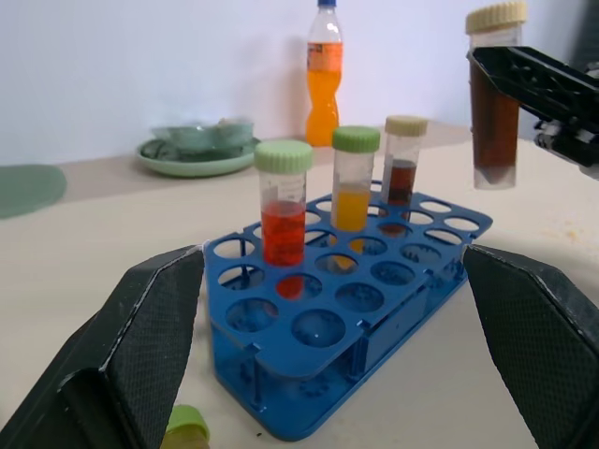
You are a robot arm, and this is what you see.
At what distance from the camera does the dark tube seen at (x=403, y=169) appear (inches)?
~12.4 in
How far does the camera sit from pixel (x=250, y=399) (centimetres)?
~19.5 cm
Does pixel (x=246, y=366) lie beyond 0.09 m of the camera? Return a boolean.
true
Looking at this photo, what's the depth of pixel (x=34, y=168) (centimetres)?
~54.6 cm
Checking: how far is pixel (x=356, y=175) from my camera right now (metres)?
~0.264 m
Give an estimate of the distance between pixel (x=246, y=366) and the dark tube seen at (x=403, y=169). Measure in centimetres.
~20.5 cm
